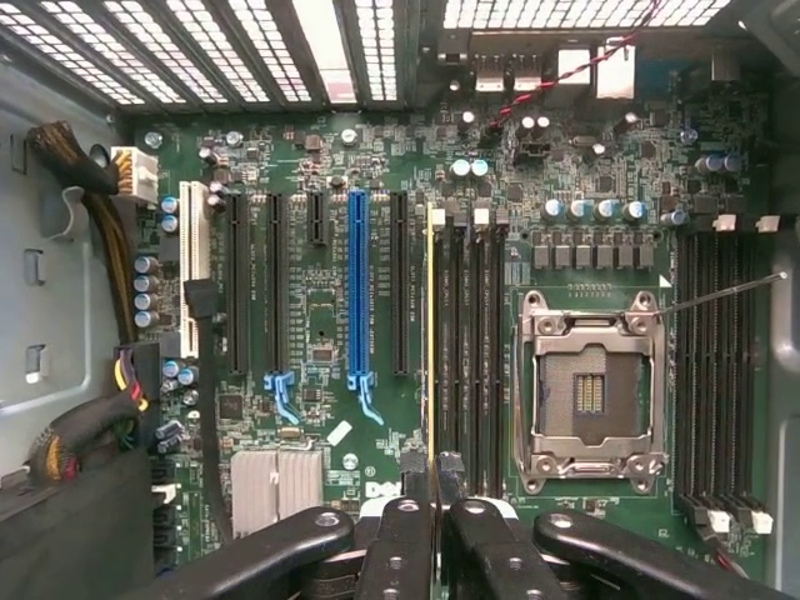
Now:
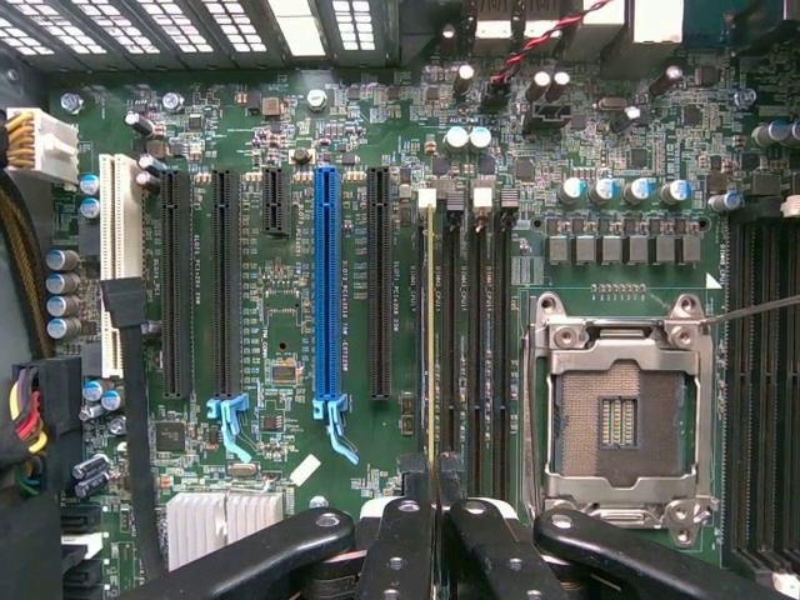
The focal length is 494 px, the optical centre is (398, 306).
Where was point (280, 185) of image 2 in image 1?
[322, 206]
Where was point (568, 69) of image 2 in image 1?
[548, 113]
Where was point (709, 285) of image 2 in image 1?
[661, 284]
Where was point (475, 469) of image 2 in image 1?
[475, 432]
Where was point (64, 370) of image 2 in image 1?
[149, 352]
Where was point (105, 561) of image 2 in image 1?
[178, 507]
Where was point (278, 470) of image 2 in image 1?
[317, 433]
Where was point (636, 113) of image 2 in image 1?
[601, 149]
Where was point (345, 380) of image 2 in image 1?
[372, 360]
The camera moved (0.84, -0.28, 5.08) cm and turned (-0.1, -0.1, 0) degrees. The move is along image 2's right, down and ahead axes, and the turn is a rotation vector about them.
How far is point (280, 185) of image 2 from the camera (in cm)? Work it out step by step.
In image 1: (322, 206)
Lens distortion: small
Without the rotation = (322, 206) rotated by (0.1, 0.1, 0) degrees = (323, 205)
Shift in x = 323 - 280 = 43 px
Pixels from centre = 323 - 398 = -75 px
Depth = (focal length × move right - pixels from centre × move ahead) / shift = (494 × 0.84 - (-75) × 5.08) / 43 = (414.96 - (-381)) / 43 = 795.96 / 43 = 18.5 cm
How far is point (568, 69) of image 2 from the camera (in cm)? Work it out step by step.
In image 1: (548, 113)
Lens distortion: small
Without the rotation = (548, 113) rotated by (0.1, 0.1, 0) degrees = (549, 112)
Shift in y = 112 - 69 = 43 px
Pixels from centre = 112 - 306 = -194 px
Depth = (focal length × move down - pixels from centre × move ahead) / shift = (494 × (-0.28) - (-194) × 5.08) / 43 = (-138.32 - (-985.52)) / 43 = 847.2 / 43 = 19.7 cm
